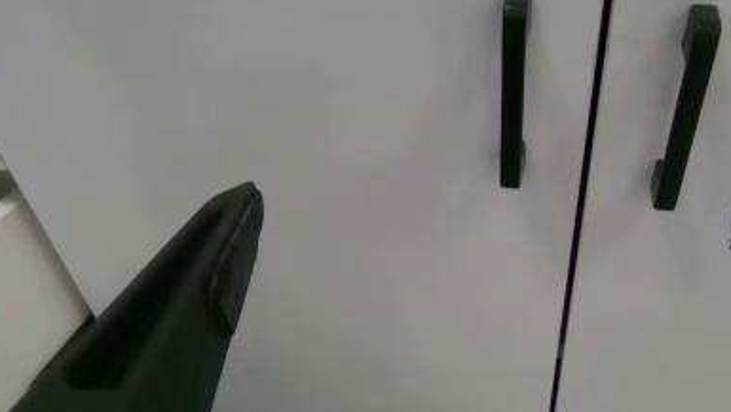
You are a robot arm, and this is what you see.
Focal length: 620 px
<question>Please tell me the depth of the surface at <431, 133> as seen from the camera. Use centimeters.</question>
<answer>Seen from the camera, the surface at <431, 133> lies at a depth of 35.6cm.</answer>
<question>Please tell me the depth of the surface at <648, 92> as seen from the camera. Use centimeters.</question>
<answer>Seen from the camera, the surface at <648, 92> lies at a depth of 30.3cm.</answer>
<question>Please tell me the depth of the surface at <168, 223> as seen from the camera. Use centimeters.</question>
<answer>Seen from the camera, the surface at <168, 223> lies at a depth of 47.0cm.</answer>
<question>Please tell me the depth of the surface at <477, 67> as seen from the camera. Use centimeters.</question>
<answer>Seen from the camera, the surface at <477, 67> lies at a depth of 32.1cm.</answer>
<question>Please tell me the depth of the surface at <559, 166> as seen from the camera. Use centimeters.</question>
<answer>Seen from the camera, the surface at <559, 166> lies at a depth of 34.6cm.</answer>
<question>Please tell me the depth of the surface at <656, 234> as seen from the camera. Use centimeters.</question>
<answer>Seen from the camera, the surface at <656, 234> lies at a depth of 36.0cm.</answer>
